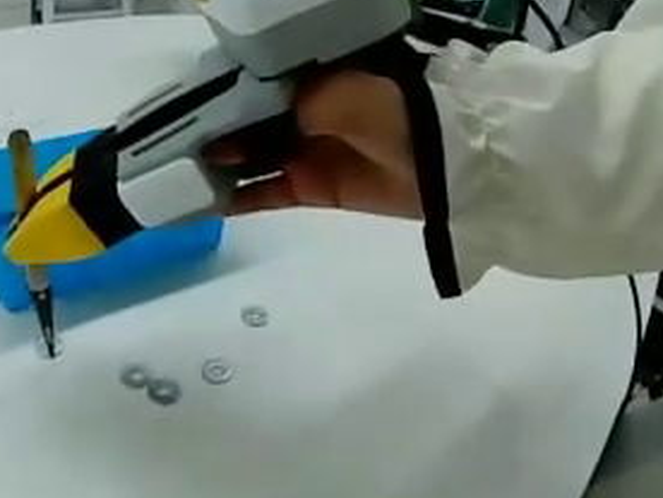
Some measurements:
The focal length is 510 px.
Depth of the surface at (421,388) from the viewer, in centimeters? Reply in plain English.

From the lens, the surface at (421,388) is about 29.2 centimetres away.

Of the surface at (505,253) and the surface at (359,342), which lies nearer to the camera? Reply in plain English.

Between the surface at (505,253) and the surface at (359,342), the one closer to the camera is the surface at (505,253).

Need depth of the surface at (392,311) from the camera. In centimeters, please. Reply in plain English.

The picture puts the surface at (392,311) at a depth of 34.4 centimetres.

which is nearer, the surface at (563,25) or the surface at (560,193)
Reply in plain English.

Measured from the camera, the closer of the surface at (563,25) and the surface at (560,193) is the surface at (560,193).

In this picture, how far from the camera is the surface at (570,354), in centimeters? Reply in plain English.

The picture puts the surface at (570,354) at a depth of 36.8 centimetres.

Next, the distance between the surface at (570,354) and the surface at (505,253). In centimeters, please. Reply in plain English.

As the crow flies, the surface at (570,354) to the surface at (505,253) is 21.0 centimetres.

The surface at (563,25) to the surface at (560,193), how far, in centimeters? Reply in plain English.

A straight line from the surface at (563,25) to the surface at (560,193) would be 621.8 centimetres long.

